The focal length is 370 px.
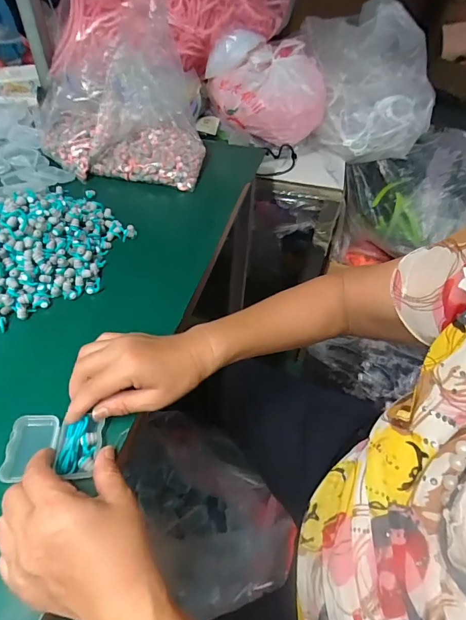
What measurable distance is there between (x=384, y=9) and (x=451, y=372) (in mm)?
837

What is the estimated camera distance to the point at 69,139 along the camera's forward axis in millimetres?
618

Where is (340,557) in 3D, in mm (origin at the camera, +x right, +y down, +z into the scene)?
(88, 204, 316)

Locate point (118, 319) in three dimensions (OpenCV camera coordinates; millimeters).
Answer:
(-233, 18, 755)

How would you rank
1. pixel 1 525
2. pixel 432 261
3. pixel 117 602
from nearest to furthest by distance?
pixel 117 602 < pixel 1 525 < pixel 432 261

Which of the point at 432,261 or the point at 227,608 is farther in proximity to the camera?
the point at 227,608

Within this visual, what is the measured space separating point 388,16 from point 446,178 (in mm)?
362

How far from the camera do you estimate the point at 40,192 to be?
568 mm

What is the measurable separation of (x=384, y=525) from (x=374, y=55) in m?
0.950

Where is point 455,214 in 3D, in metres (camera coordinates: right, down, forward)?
(0.513, -0.221, 0.856)

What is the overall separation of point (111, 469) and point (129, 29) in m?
0.749

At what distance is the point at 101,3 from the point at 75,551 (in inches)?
34.79

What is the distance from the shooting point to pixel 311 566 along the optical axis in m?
0.353

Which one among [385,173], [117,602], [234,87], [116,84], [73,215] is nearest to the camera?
[117,602]

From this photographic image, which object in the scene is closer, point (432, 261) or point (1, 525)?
point (1, 525)

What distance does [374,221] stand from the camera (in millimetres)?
906

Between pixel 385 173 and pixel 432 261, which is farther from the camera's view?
pixel 385 173

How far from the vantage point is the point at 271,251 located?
1710 millimetres

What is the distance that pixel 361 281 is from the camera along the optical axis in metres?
0.392

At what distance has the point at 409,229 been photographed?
2.838 ft

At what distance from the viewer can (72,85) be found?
0.630m

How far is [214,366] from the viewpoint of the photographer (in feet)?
1.151

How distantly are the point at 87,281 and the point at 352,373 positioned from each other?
666 mm
